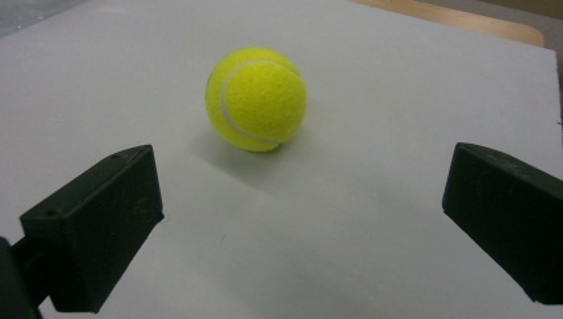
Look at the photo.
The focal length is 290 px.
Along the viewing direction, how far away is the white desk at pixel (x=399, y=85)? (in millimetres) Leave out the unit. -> 250
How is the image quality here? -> The picture is a little soft and grainy, with fairly dim, even lighting.
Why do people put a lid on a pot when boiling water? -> The lid traps heat, so the water boils faster.
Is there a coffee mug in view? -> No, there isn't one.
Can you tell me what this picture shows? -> A bright yellow tennis ball sits on a plain white surface between the two dark jaws of a gripper.
